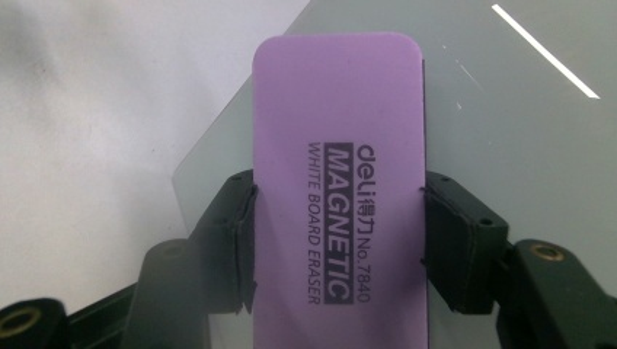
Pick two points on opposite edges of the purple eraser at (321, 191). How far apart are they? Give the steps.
Physical span ≈ 4.1 cm
Opposite edges: (259, 191), (421, 191)
Span in the image = 421 − 259 = 162 px
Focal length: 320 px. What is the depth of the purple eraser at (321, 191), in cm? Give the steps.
Depth = focal length × physical span / span in the image = 320 × 4.1 / 162 = 8.1 cm
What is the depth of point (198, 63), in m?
0.287
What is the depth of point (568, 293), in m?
0.052
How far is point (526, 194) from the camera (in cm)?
10.0
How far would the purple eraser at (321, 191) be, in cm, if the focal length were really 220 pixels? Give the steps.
Depth = focal length × physical span / span in the image = 220 × 4.1 / 162 = 5.6 cm
